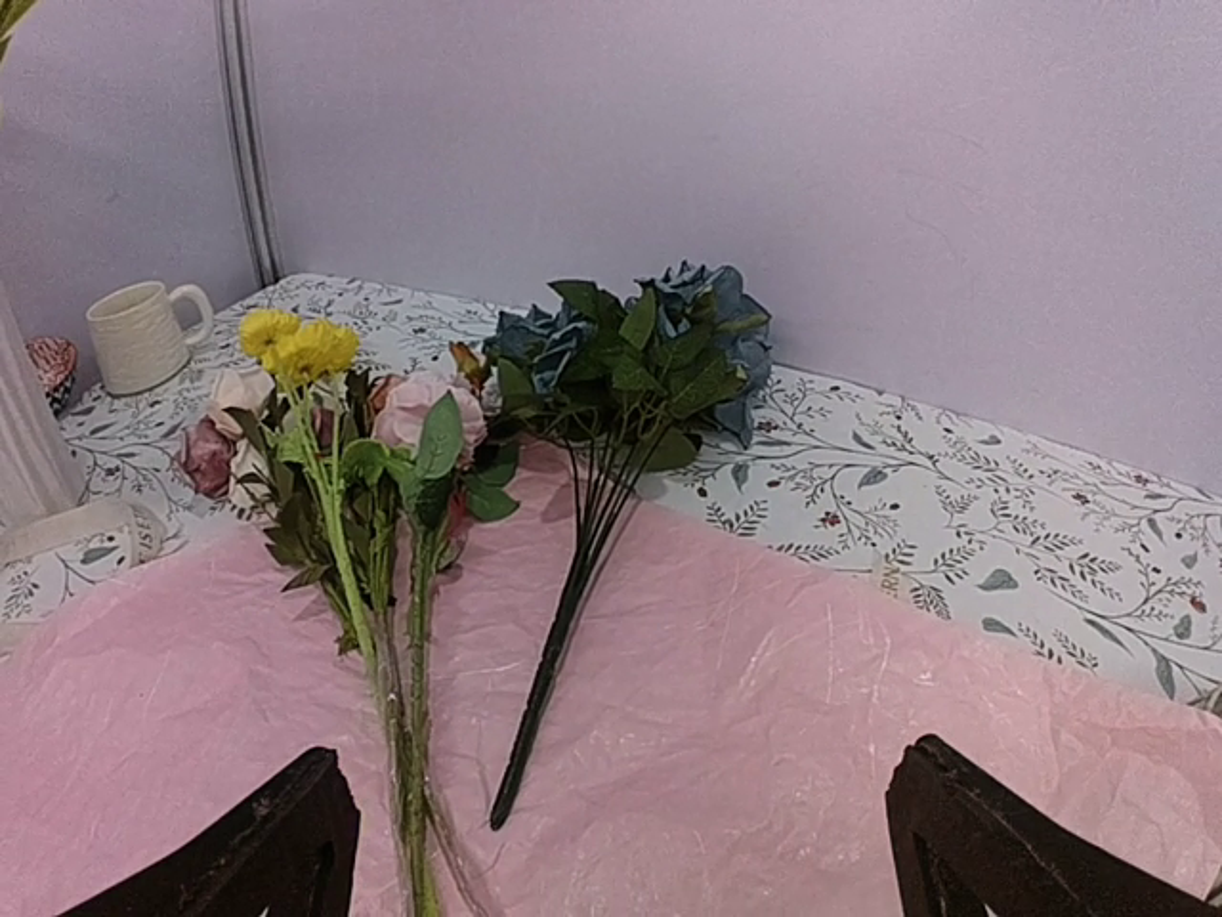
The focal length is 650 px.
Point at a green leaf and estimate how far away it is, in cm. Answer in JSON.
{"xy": [440, 449], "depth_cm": 36.1}
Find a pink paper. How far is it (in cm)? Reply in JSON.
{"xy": [745, 696], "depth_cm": 28.6}
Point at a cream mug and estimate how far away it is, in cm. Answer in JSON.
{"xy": [138, 335], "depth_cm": 49.9}
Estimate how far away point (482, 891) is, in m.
0.21
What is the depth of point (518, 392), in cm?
44.5
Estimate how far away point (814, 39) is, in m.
0.40
